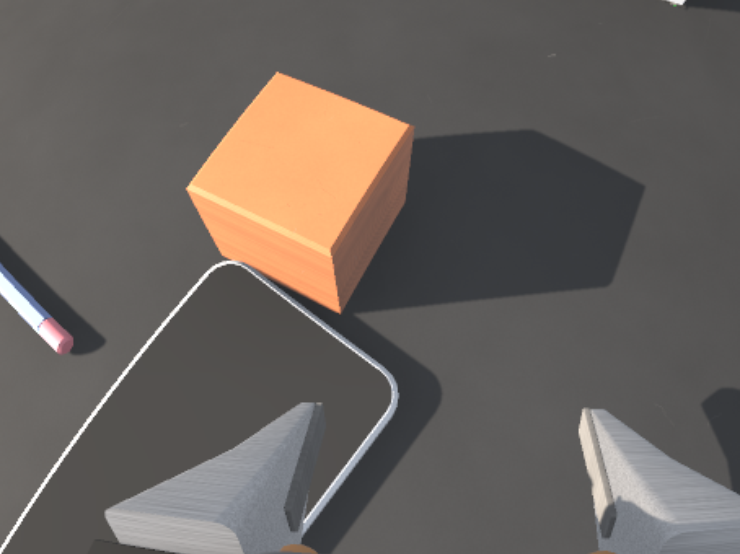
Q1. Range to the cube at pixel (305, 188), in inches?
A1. 6.0 inches, roughly.

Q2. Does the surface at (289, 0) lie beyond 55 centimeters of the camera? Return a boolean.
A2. False

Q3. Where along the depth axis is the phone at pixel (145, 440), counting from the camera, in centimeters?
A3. Maybe 16.6 centimeters.

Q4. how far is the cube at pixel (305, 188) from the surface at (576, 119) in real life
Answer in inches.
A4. Close to 5.1 inches.

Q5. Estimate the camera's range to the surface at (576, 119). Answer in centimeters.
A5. Maybe 22.2 centimeters.

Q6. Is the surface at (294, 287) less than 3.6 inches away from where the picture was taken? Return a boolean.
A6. False

